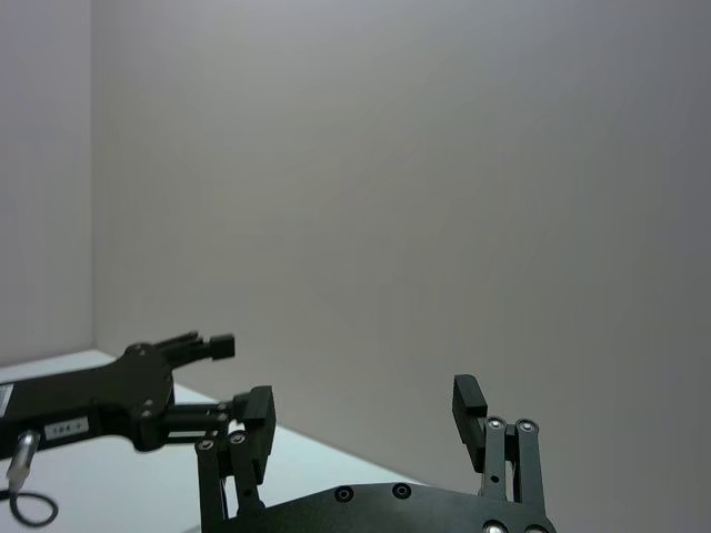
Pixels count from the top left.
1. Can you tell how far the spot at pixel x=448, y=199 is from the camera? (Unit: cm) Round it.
The camera is 44 centimetres from the spot at pixel x=448, y=199.
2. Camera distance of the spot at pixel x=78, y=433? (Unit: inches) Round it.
Roughly 10 inches.
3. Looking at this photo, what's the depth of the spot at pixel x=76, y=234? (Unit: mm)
About 795 millimetres.
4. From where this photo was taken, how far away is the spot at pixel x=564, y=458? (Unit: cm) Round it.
Approximately 40 centimetres.
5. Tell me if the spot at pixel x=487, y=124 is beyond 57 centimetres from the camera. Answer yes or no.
No.
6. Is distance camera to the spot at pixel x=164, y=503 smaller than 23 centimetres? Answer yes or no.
No.
